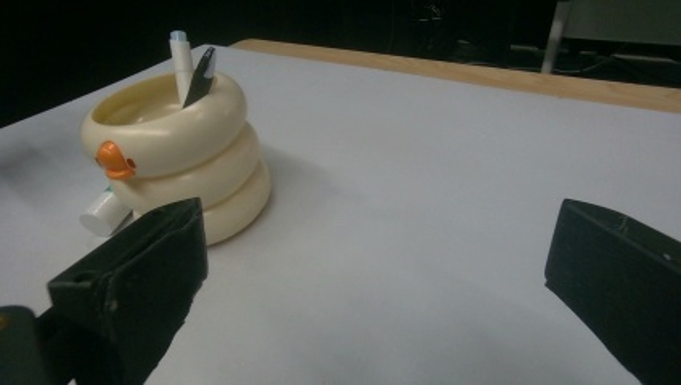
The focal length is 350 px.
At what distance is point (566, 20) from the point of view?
4.535 ft

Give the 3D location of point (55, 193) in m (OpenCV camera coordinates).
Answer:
(-0.274, 0.001, 0.333)

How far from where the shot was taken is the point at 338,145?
1.083 feet

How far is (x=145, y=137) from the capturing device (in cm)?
18.7

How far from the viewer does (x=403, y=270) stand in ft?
0.700

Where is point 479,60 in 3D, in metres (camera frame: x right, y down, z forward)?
(0.749, -0.711, 1.870)

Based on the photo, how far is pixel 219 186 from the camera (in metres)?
0.220

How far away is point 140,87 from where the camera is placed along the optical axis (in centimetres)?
24.6

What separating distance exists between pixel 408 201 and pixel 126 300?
0.718 feet

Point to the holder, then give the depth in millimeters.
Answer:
[180, 151], 195 millimeters

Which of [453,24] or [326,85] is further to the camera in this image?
[453,24]

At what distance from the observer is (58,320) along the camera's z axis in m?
0.055

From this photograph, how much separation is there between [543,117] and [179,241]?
0.341 metres

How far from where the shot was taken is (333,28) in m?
1.623

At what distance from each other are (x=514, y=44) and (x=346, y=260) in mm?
1767

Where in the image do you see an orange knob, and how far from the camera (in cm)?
(116, 161), 18.7 cm

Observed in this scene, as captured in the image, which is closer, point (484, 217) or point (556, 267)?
point (556, 267)

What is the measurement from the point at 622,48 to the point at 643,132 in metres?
1.823

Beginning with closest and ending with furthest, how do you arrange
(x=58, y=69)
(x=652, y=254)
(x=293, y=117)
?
1. (x=652, y=254)
2. (x=293, y=117)
3. (x=58, y=69)
